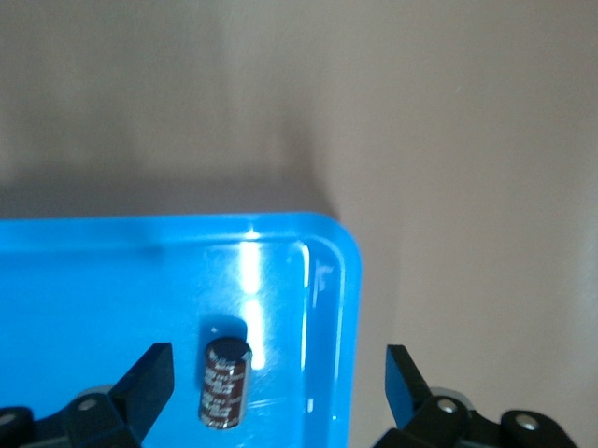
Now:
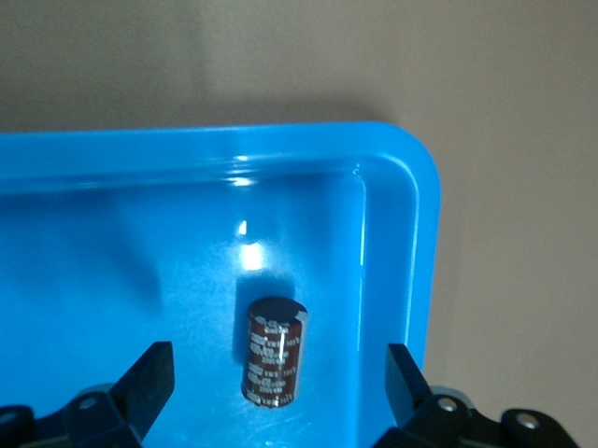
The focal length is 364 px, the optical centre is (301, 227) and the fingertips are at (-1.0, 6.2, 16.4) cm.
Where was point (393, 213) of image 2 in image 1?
[328, 279]
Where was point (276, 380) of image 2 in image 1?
[223, 406]
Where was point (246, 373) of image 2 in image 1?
[201, 399]
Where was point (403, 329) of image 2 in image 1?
[332, 373]
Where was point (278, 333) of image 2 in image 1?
[225, 369]
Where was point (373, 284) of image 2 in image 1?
[312, 332]
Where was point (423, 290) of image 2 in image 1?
[349, 344]
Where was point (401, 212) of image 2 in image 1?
[333, 280]
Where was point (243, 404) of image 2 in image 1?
[198, 425]
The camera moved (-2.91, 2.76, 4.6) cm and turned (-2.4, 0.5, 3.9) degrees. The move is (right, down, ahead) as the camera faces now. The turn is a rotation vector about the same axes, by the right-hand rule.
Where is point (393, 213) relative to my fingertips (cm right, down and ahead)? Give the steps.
Match in image 1: (328, 279)
Lens distortion: small
Corrected for the turn = (328, 279) rotated by (2.4, -0.5, -3.9) degrees = (328, 262)
Disparity in x = 328 − 393 = -65 px
Pixels from centre = 328 − 301 = 27 px
Depth = (focal length × move right − pixels from centre × move ahead) / disparity = (364 × (-2.91) − 27 × 4.6) / (-65) = (-1059.24 − 124.2) / (-65) = -1183.44 / (-65) = 18.2 cm
Right of the camera = (x − centre x) × depth / focal length = (393 − 301) × 18.2 / 364 = 4.6 cm
Down from the camera = (y − centre y) × depth / focal length = (213 − 227) × 18.2 / 364 = -0.7 cm
From the fingertips = (right, down, depth) − fingertips = (4.6, -0.7, 18.2) − (-1.0, 6.2, 16.4) = (5.6, -6.9, 1.8) cm
Between the fingers? no
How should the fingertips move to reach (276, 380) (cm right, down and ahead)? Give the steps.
Match in image 1: (223, 406)
Lens distortion: small
Corrected for the turn = (223, 406) rotated by (2.4, -0.5, -3.9) degrees = (233, 393)
Disparity in x = 233 − 276 = -43 px
Pixels from centre = 233 − 301 = -68 px
Depth = (focal length × move right − pixels from centre × move ahead) / disparity = (364 × (-2.91) − (-68) × 4.6) / (-43) = (-1059.24 − (-312.8)) / (-43) = -746.44 / (-43) = 17.4 cm
Right of the camera = (x − centre x) × depth / focal length = (276 − 301) × 17.4 / 364 = -1.2 cm
Down from the camera = (y − centre y) × depth / focal length = (380 − 227) × 17.4 / 364 = 7.3 cm
From the fingertips = (right, down, depth) − fingertips = (-1.2, 7.3, 17.4) − (-1.0, 6.2, 16.4) = (-0.2, 1.1, 1.0) cm
Between the fingers? maybe
